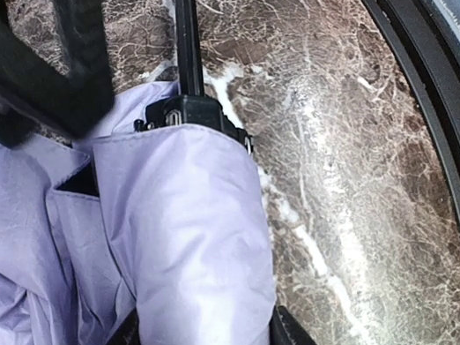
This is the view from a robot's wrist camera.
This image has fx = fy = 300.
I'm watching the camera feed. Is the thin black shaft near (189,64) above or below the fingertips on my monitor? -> above
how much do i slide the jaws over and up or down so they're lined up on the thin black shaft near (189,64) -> 8 mm to the left; 76 mm up
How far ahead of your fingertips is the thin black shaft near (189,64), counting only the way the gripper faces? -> 48 mm
